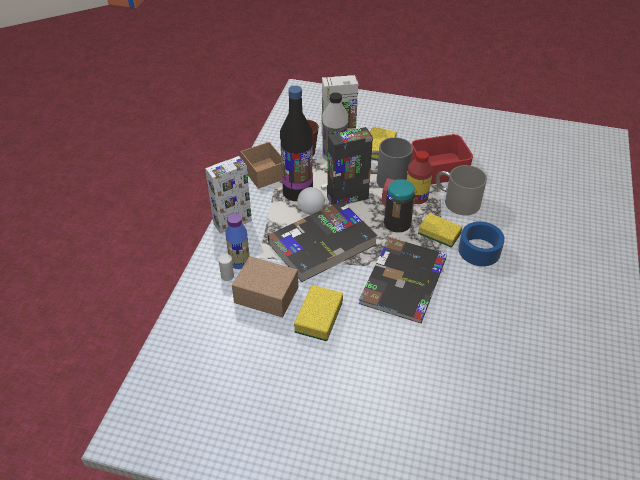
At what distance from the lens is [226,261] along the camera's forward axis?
4.851 ft

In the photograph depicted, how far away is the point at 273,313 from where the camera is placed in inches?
56.82

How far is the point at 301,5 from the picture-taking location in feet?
13.635

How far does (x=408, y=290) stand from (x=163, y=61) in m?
2.679

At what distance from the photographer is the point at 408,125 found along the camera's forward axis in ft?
6.309

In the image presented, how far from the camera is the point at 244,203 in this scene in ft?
5.237

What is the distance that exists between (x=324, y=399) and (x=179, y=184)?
187.8 centimetres

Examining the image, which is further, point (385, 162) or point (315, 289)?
point (385, 162)

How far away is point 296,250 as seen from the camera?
153.6 cm

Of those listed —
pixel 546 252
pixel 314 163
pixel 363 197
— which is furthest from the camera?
pixel 314 163

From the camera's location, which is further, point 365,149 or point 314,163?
point 314,163

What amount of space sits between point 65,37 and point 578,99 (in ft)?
9.254

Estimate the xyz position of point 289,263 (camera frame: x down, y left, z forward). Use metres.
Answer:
(0.053, 0.069, 1.534)

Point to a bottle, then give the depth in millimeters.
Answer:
(420, 176), 1628 millimeters

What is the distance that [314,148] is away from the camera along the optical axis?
180.6 centimetres

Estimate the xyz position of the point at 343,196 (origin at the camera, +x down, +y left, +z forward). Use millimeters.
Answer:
(-106, -57, 1666)

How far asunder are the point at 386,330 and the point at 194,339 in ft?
1.302

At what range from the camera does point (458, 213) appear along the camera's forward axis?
1664mm

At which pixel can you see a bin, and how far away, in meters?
[261, 162], 1.799 meters
